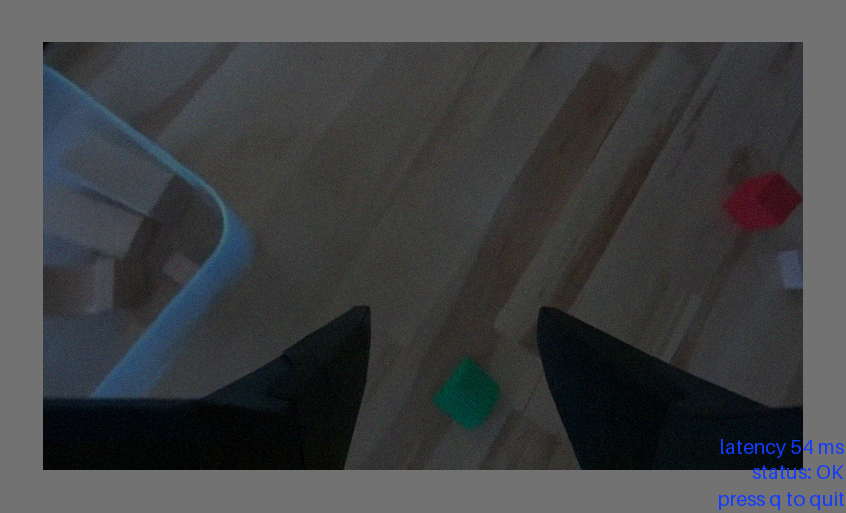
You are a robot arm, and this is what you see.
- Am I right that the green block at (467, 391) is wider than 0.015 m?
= Yes.
